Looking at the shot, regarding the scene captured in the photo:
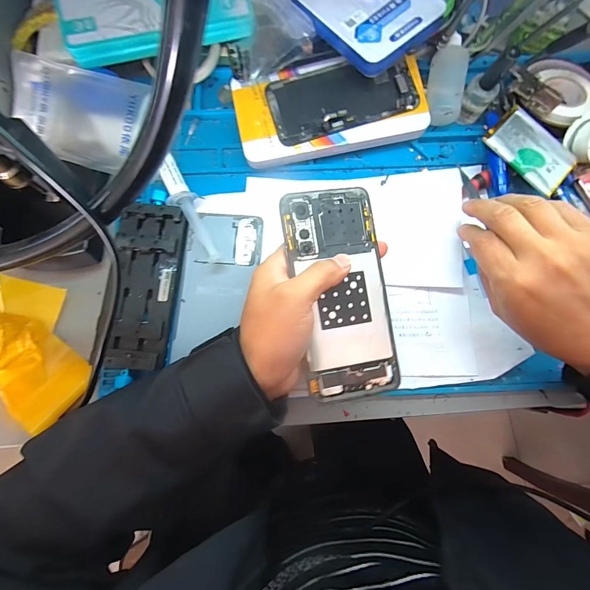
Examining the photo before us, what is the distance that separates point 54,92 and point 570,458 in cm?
162.6

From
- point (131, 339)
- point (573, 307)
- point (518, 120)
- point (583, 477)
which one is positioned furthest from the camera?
point (583, 477)

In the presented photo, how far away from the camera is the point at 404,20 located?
0.283m

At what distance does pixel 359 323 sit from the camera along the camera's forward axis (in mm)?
245

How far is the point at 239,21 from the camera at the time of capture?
0.319m

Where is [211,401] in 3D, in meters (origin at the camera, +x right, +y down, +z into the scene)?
(-0.056, 0.071, 0.212)

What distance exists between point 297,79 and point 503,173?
0.714ft

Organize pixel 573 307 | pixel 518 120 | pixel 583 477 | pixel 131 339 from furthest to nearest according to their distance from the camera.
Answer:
1. pixel 583 477
2. pixel 518 120
3. pixel 131 339
4. pixel 573 307

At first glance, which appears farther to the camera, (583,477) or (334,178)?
(583,477)

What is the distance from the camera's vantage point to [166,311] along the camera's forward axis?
286 mm

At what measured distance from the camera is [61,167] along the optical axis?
10.38 inches

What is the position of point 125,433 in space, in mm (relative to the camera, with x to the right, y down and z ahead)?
(-111, 90, 208)

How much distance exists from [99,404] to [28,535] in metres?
0.083

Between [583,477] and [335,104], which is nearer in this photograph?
[335,104]

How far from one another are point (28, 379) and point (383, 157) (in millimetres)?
390

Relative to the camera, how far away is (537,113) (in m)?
0.310

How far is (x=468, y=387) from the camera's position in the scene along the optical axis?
287 mm

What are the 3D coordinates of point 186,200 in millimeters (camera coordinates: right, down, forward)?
(-105, -92, 308)

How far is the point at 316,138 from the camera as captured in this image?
0.313 meters

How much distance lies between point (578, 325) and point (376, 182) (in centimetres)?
20.1

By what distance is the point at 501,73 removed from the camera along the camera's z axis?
289mm

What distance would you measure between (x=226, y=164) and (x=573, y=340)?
336mm
